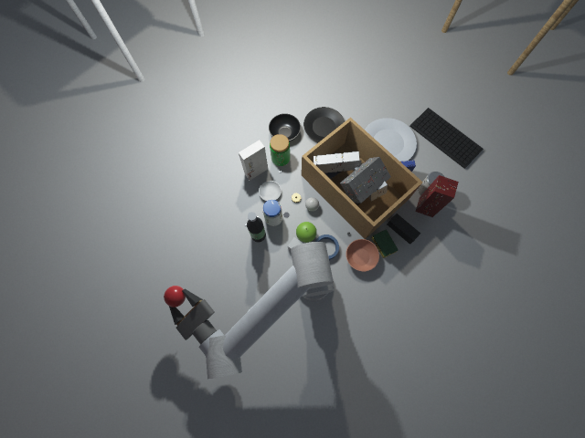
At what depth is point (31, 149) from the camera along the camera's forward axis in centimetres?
155.8

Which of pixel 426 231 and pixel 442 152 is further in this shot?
pixel 442 152

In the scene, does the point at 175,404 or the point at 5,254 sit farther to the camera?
the point at 5,254

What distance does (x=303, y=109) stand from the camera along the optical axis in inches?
63.62

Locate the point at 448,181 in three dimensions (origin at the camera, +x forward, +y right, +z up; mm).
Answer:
(1263, 558, 136)

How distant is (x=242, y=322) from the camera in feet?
3.50

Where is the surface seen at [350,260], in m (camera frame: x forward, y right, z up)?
(1.372, 0.226, -0.162)

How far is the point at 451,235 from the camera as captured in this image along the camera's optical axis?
4.644 feet

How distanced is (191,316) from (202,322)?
4.4 centimetres

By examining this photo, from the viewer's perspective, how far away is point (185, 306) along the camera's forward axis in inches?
52.49

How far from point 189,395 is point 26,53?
1.79 metres

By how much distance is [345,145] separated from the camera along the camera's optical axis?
1549mm

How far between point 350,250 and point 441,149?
24.23 inches

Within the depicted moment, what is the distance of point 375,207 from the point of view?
57.24 inches

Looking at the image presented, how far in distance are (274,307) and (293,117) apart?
2.889ft

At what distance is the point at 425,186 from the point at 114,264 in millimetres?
1265

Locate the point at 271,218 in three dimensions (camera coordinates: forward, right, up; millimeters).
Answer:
(1339, -78, 2)

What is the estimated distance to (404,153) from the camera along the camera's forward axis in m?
1.53

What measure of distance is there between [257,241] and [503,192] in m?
1.04

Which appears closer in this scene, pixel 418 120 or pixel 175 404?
pixel 175 404

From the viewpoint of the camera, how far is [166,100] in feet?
5.37
